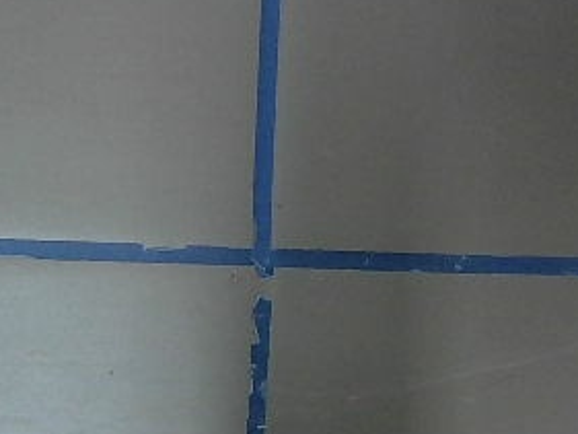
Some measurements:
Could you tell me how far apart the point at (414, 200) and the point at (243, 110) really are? 4.0 in
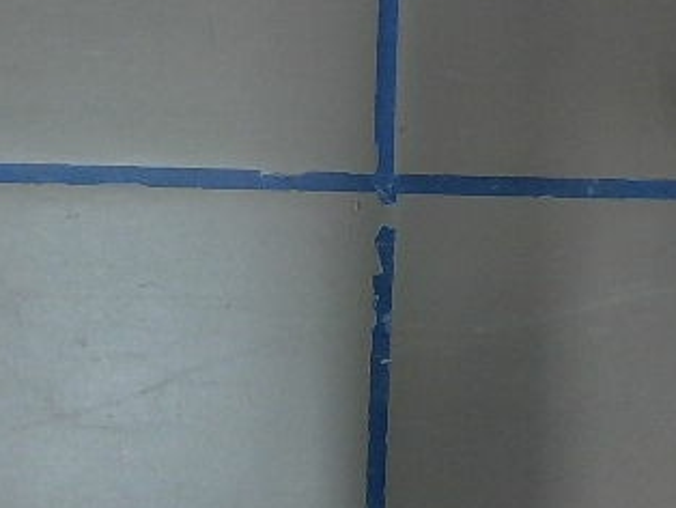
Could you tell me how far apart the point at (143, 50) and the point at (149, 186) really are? 2.7 in
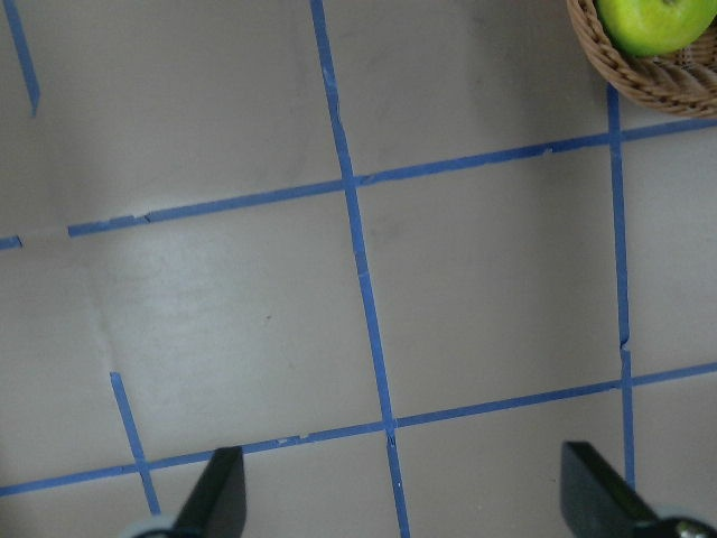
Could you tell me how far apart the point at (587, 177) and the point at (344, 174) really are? 8.5 in
